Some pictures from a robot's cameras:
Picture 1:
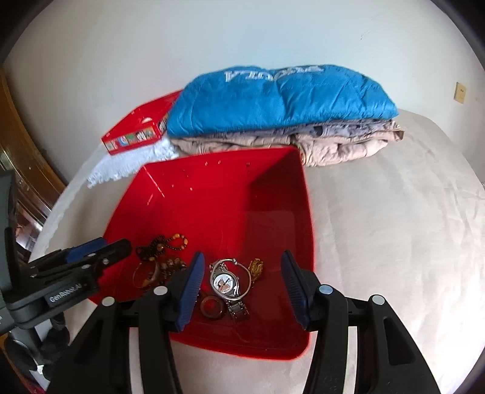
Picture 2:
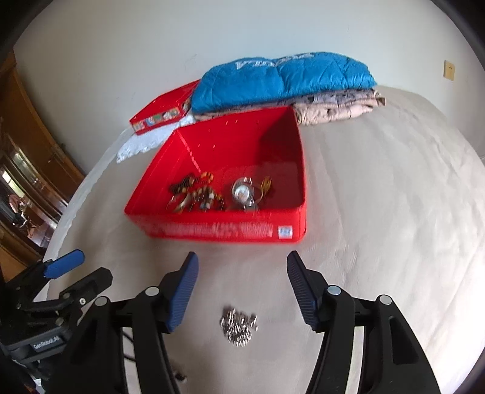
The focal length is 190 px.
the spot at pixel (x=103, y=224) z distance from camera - 34.7 cm.
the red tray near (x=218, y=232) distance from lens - 21.8 cm.
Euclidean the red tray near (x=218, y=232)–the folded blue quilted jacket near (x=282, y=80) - 36.6 cm.
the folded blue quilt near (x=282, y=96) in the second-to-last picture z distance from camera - 28.6 cm.
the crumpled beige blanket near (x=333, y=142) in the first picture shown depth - 28.7 cm.
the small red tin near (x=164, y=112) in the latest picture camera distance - 49.1 cm.
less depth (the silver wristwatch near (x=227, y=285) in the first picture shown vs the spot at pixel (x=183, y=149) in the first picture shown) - The silver wristwatch near (x=227, y=285) in the first picture shown.
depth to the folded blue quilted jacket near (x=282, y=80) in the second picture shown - 35.0 cm.
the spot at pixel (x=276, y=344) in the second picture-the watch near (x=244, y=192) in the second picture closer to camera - The spot at pixel (x=276, y=344) in the second picture.
